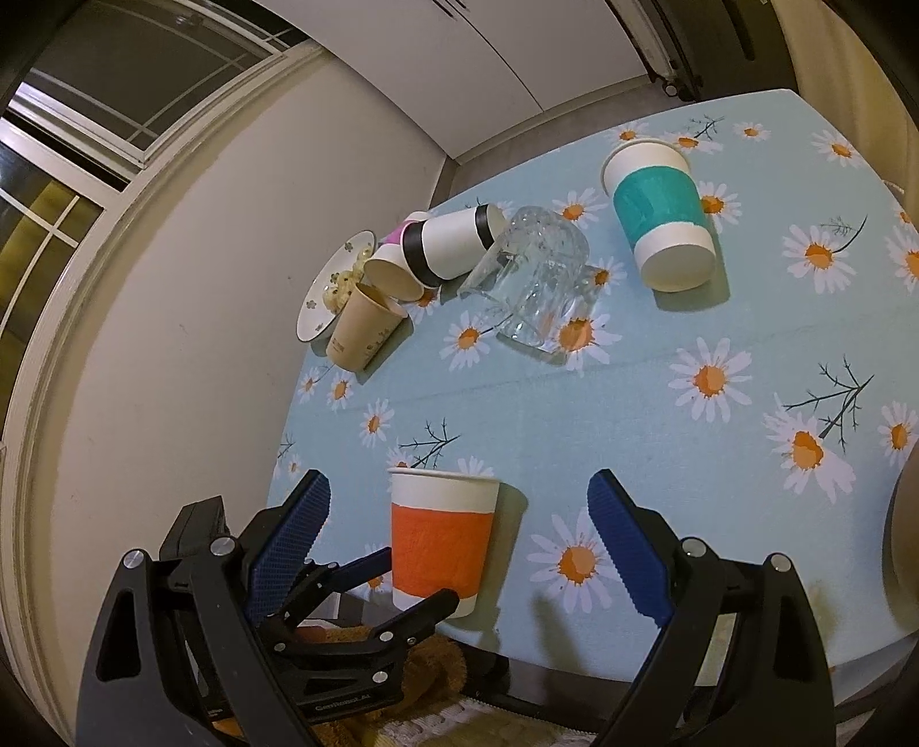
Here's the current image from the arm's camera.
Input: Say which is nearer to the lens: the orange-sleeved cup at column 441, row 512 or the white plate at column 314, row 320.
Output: Depth-wise, of the orange-sleeved cup at column 441, row 512 and the white plate at column 314, row 320, the nearer is the orange-sleeved cup.
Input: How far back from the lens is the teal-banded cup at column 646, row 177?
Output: The teal-banded cup at column 646, row 177 appears at a camera distance of 17.2 centimeters.
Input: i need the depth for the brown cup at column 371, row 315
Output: From the lens, the brown cup at column 371, row 315 is about 35.8 centimeters away.
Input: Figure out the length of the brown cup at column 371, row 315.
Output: In the real world, the longest dimension of the brown cup at column 371, row 315 is about 9.5 centimeters.
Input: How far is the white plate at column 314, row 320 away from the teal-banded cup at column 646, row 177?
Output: The real-world distance between the white plate at column 314, row 320 and the teal-banded cup at column 646, row 177 is approximately 53.1 centimeters.
